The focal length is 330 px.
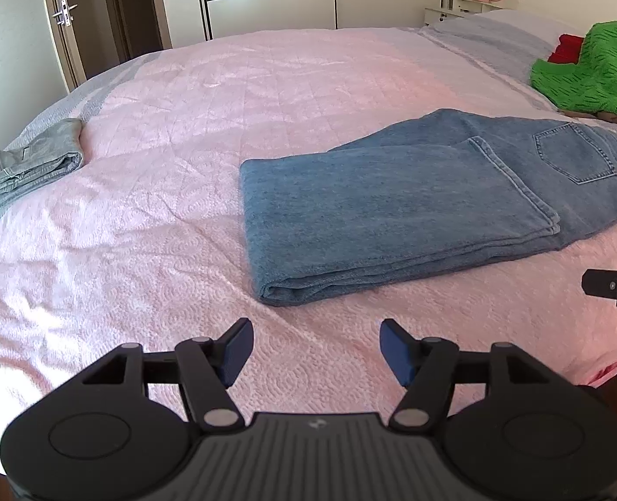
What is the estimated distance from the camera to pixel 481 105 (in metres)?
0.55

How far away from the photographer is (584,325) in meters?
0.20

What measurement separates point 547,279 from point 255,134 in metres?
0.43

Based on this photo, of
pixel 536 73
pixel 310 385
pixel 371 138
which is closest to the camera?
pixel 310 385

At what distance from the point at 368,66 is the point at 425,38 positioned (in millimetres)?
534

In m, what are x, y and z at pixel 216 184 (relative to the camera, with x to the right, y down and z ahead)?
(-0.104, -0.074, 0.351)

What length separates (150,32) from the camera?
7.906ft

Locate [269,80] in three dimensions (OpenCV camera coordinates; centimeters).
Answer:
(-9.2, -38.6, 66.2)

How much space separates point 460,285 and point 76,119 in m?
0.81

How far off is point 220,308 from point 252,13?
87.30 inches

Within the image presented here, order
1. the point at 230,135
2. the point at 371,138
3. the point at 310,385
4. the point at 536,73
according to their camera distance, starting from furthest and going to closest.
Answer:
the point at 536,73
the point at 230,135
the point at 371,138
the point at 310,385

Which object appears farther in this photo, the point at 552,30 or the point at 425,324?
the point at 552,30

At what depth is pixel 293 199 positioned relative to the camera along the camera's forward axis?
0.30m

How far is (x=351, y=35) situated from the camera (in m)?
0.97

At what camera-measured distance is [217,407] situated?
0.210 ft

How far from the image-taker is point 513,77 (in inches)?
27.60

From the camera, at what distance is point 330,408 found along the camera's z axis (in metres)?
0.18

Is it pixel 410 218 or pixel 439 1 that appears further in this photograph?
pixel 439 1

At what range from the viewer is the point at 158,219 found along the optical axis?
0.31 meters

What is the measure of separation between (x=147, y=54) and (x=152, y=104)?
74.4 cm

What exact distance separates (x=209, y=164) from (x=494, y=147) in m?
0.37

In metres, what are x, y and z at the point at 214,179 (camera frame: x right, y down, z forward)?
(-0.110, -0.082, 0.359)
